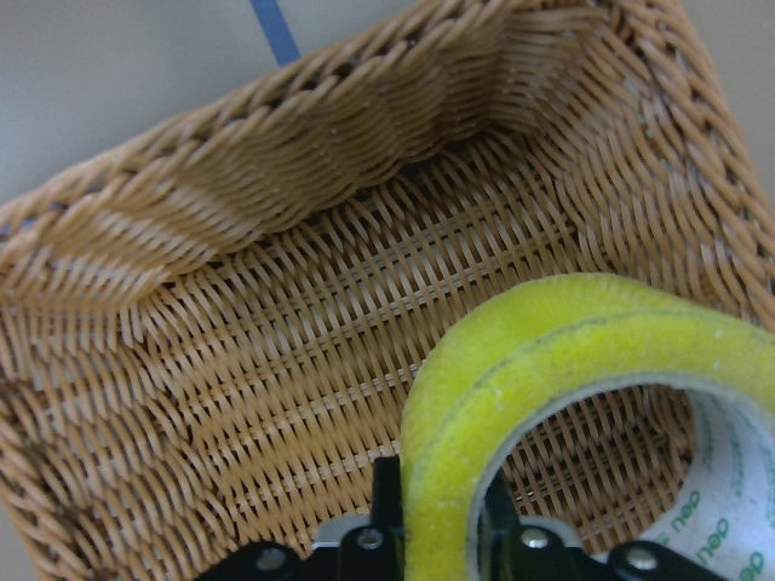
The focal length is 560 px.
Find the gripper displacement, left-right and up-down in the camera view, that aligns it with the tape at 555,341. right 2.3 cm; up 5.1 cm
